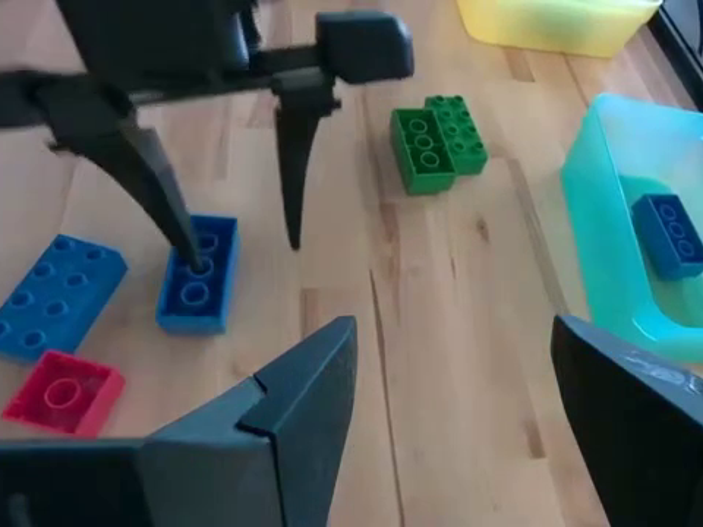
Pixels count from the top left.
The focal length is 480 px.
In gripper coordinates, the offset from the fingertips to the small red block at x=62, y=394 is 17.2cm left, 7.4cm down and 8.0cm forward.
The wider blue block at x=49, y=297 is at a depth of 22.6cm.
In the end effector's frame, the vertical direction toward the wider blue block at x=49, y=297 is down.
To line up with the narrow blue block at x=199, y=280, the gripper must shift left.
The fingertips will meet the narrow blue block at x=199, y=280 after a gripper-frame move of 12.8cm left, 4.2cm down and 13.5cm forward.
